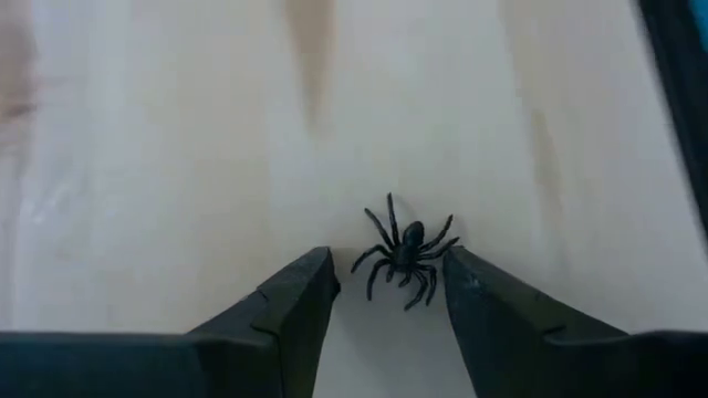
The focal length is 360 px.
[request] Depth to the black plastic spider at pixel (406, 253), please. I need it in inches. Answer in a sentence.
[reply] The depth of the black plastic spider at pixel (406, 253) is 4 inches.
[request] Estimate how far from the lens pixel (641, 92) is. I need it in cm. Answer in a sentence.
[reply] Pixel (641, 92) appears at a camera distance of 10 centimeters.
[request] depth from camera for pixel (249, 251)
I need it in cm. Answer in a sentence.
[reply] From the lens, pixel (249, 251) is about 10 centimeters away.
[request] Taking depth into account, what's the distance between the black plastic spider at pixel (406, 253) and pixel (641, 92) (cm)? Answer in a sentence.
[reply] Going straight from the black plastic spider at pixel (406, 253) to pixel (641, 92) covers 8 centimeters.
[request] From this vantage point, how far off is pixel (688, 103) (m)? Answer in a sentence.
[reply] In camera coordinates, pixel (688, 103) has a depth of 0.10 meters.
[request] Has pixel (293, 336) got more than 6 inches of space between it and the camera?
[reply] No.
